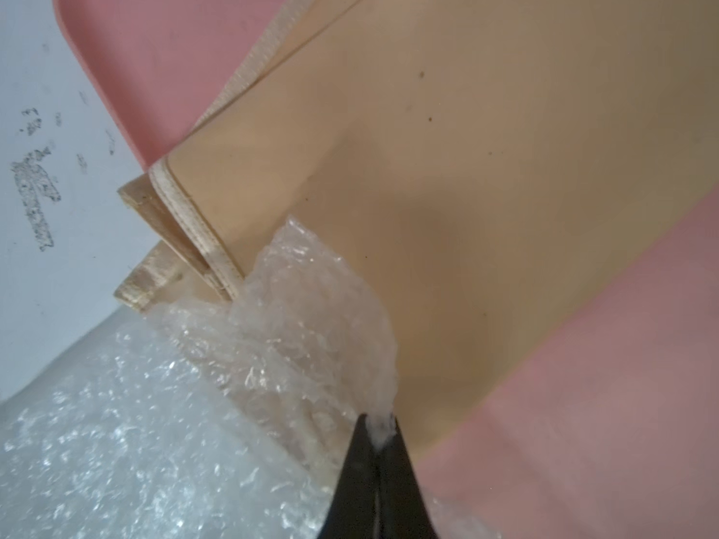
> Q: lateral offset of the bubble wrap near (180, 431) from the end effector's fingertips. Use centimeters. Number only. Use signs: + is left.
8.5
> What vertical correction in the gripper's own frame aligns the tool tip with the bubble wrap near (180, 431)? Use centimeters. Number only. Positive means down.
4.2
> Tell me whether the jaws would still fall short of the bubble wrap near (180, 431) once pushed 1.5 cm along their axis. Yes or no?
Yes.
